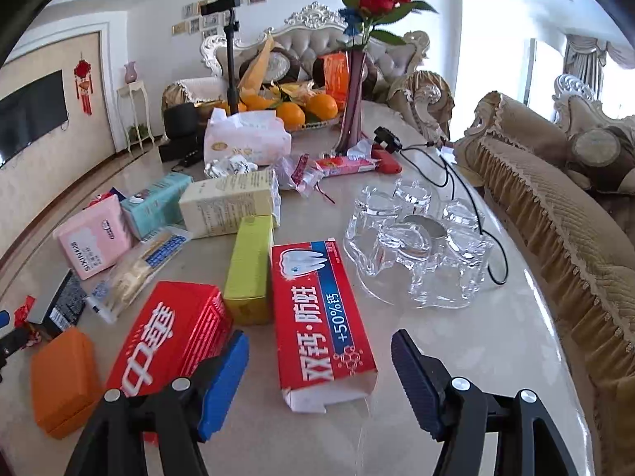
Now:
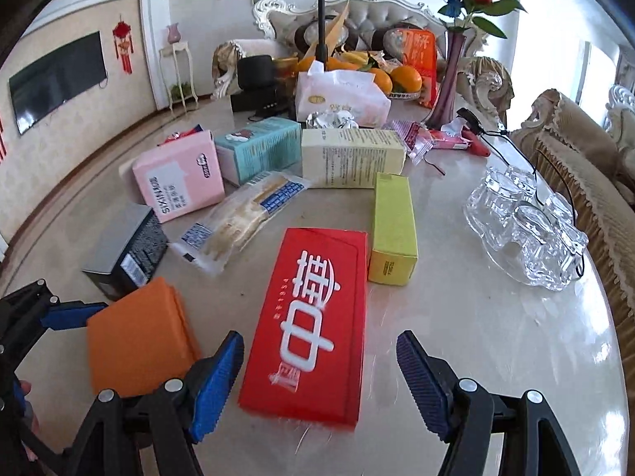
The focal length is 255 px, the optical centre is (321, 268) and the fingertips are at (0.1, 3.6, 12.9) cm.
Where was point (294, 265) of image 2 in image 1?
[150, 314]
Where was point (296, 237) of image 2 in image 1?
[160, 290]
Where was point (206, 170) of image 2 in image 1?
[110, 233]
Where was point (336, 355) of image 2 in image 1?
[152, 388]
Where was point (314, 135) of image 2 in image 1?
[194, 189]
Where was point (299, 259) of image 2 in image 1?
[155, 309]
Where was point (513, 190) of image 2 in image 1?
[385, 208]
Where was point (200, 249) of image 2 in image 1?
[103, 302]
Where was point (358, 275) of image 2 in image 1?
[191, 323]
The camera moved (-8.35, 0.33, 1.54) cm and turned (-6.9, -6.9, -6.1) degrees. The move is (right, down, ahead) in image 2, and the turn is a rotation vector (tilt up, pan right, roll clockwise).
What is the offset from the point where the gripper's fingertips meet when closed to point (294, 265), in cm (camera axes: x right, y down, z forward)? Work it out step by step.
Same point in image 1: (150, 314)
Lens distortion: too large to triangulate
Depth by eye ≈ 12.5 cm
Right of the camera = (x - centre x) · depth / focal length = (294 - 321) · 12.5 / 255 = -1.3 cm
Down from the camera = (y - centre y) · depth / focal length = (265 - 268) · 12.5 / 255 = -0.1 cm
From the fingertips = (right, down, depth) - fingertips = (-1.3, -0.1, 12.5) - (0.1, 3.6, 12.9) = (-1.4, -3.7, -0.4) cm
If I closed now, would that point be between the fingertips? no
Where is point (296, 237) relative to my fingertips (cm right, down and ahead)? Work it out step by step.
Same point in image 1: (160, 290)
Lens distortion: too large to triangulate
Depth by eye ≈ 13.8 cm
Right of the camera = (x - centre x) · depth / focal length = (296 - 321) · 13.8 / 255 = -1.4 cm
Down from the camera = (y - centre y) · depth / focal length = (237 - 268) · 13.8 / 255 = -1.7 cm
From the fingertips = (right, down, depth) - fingertips = (-1.4, -1.7, 13.8) - (0.1, 3.6, 12.9) = (-1.5, -5.3, 0.9) cm
If I closed now, would that point be between the fingertips? no
